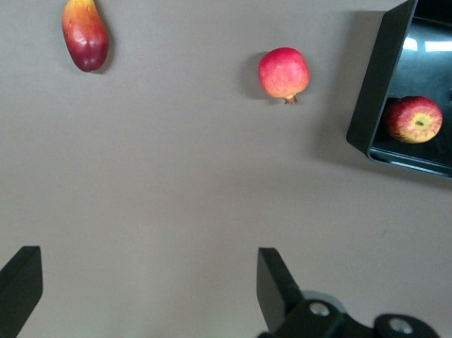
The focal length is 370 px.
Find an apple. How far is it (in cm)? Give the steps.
Pixel: (413, 120)
Edge pixels: (410, 142), (416, 96)
Apparent size = sqrt((416 - 410)^2 + (142 - 96)^2) = 46 px
Physical size: about 6.9 cm
Distance = focal length * physical size / apparent size = 370 * 6.9 / 46 = 55.5 cm
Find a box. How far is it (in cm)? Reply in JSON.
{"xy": [373, 101], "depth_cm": 54.1}
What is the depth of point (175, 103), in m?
0.627
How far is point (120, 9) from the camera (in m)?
0.610
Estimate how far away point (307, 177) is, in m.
0.631
